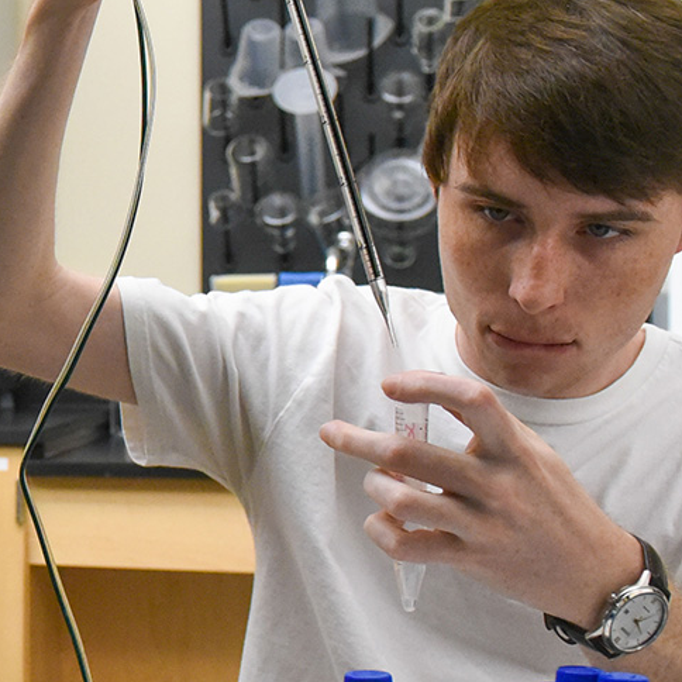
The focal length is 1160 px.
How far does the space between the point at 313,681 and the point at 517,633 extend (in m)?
0.20

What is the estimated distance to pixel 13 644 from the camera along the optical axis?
2060 millimetres

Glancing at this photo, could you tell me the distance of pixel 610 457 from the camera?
1.09 metres

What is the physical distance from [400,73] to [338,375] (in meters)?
1.49

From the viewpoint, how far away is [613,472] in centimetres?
109

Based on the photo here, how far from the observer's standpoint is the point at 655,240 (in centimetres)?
101

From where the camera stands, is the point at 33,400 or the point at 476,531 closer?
the point at 476,531

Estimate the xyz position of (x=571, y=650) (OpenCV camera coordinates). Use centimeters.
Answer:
(21, 28, 104)

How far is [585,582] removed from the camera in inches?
31.7

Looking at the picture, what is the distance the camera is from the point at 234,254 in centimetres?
262

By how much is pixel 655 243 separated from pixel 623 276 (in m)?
0.04

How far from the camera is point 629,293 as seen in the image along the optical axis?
1013 millimetres

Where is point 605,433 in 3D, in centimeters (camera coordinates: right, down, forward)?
(25, 9, 110)

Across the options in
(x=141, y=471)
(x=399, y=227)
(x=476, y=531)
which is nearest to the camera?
(x=476, y=531)

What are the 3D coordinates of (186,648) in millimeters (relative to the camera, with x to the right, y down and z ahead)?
(-328, 654, 2461)

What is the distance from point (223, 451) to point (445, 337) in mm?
257

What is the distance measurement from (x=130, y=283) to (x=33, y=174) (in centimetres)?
15

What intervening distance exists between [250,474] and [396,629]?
0.75ft

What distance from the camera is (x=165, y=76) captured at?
2721 millimetres

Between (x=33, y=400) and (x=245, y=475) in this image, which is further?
(x=33, y=400)

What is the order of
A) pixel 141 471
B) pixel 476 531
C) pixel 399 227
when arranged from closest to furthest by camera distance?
pixel 476 531, pixel 141 471, pixel 399 227

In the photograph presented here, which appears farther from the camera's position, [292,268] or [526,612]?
[292,268]

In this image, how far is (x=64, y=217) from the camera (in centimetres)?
276
